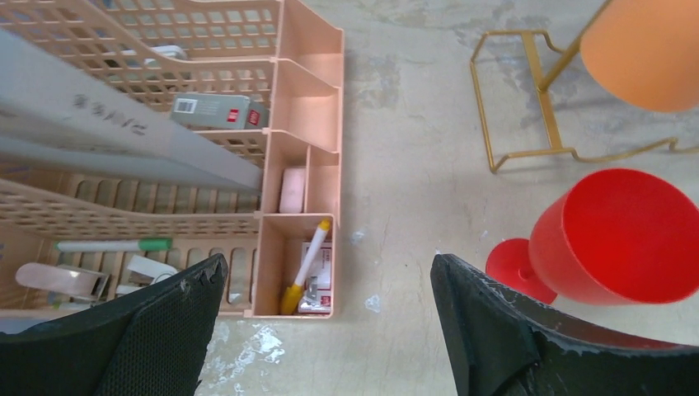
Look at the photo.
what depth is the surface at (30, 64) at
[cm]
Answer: It's about 10.7 centimeters away.
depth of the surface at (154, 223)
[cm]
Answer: The depth is 32.2 centimeters.
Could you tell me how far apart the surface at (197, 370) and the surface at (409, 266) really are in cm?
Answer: ~27.0 centimeters
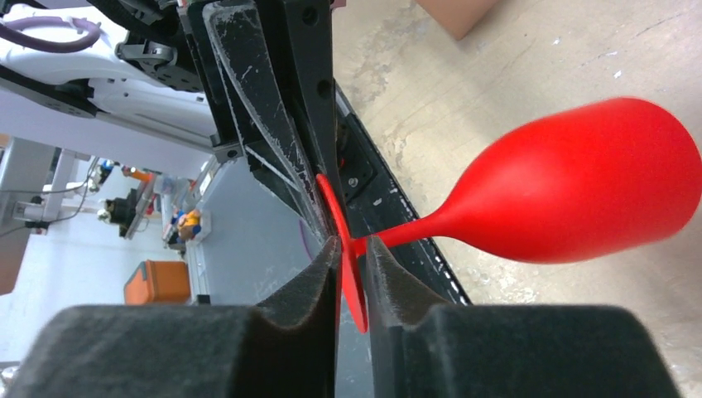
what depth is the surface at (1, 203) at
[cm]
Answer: It's about 84.2 centimeters away.
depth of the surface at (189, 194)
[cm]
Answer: The depth is 100.1 centimeters.
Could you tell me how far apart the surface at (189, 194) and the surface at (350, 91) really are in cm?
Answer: ~64.5 centimeters
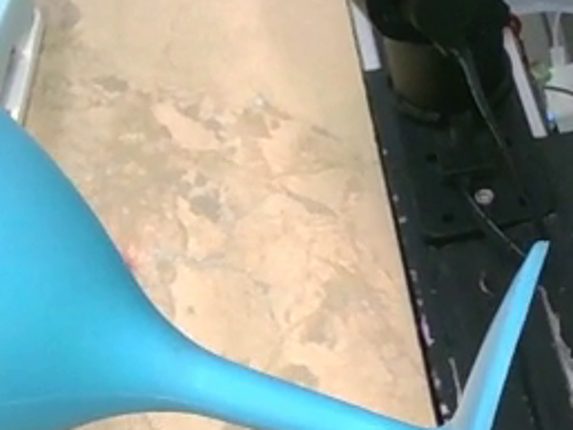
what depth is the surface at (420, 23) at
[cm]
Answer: It's about 42.7 centimeters away.
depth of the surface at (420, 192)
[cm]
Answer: The depth is 49.4 centimeters.
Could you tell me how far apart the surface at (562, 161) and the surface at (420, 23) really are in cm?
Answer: ~11.9 centimeters
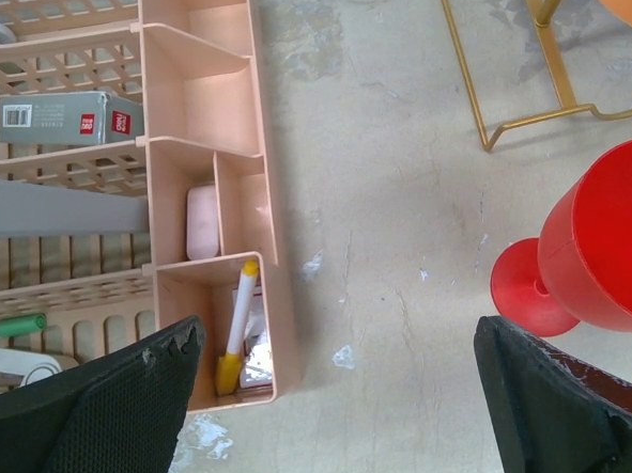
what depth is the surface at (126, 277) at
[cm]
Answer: It's about 28.1 centimeters away.
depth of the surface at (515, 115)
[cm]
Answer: The depth is 35.7 centimeters.
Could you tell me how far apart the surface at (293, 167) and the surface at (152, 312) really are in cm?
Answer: ~15.3 centimeters
